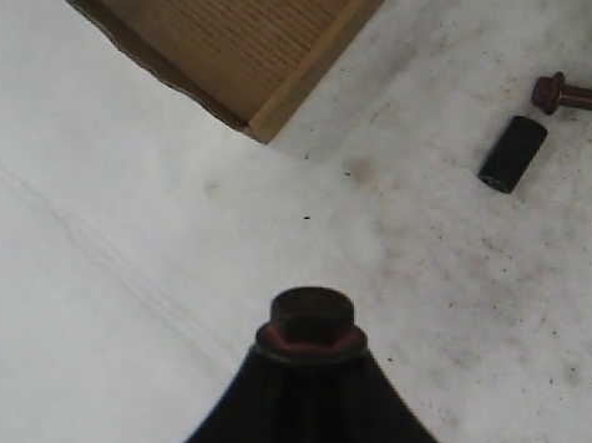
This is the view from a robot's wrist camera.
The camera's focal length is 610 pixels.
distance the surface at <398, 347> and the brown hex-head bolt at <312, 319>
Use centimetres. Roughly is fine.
20 centimetres
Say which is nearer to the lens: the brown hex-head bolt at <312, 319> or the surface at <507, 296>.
The brown hex-head bolt at <312, 319>
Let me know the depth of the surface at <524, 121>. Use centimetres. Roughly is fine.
28 centimetres
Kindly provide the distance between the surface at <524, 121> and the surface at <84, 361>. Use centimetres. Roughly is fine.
25 centimetres
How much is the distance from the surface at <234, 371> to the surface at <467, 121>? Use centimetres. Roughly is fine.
17 centimetres
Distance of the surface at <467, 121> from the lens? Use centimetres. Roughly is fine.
30 centimetres
